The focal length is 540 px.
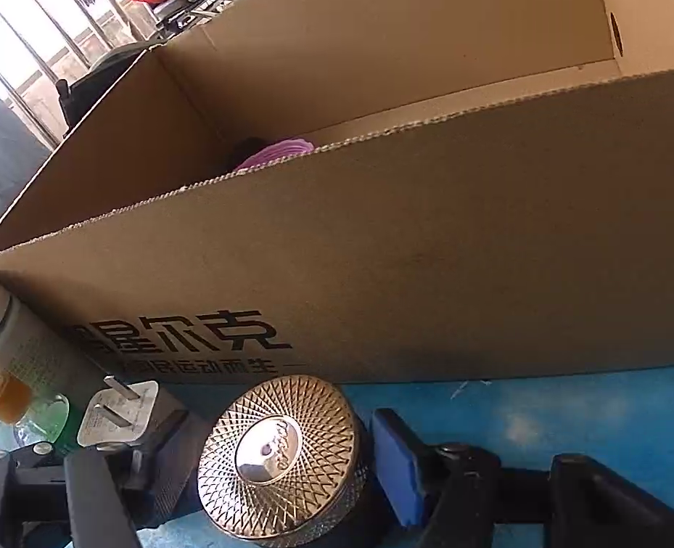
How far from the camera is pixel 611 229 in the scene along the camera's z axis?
0.125 metres

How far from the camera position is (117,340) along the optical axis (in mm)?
251

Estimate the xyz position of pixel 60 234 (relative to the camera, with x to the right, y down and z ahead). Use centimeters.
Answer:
(-10.3, -1.6, 18.5)

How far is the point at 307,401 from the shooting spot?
0.484ft

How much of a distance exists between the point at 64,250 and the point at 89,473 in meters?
0.137

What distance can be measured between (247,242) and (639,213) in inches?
4.39

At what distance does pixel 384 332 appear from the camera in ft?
0.612

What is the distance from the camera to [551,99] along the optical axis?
0.335 ft

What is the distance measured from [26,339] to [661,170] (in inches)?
10.20

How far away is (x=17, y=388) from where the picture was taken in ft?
0.667

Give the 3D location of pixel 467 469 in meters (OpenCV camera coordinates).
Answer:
(0.024, 0.034, 0.090)

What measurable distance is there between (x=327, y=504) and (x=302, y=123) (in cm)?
31.3

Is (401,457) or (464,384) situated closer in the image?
(401,457)

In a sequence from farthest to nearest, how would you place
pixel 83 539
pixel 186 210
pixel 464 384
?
1. pixel 464 384
2. pixel 186 210
3. pixel 83 539

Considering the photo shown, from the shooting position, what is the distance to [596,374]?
0.583ft

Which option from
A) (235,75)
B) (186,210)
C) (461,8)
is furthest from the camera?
(235,75)

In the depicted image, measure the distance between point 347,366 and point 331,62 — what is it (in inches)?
8.77

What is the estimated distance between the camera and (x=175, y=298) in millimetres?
202

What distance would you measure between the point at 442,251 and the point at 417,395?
0.269ft

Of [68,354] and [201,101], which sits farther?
[201,101]

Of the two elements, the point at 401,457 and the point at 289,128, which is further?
the point at 289,128

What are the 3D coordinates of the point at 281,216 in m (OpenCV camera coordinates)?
(-0.015, -0.016, 0.151)

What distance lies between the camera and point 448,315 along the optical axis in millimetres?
170
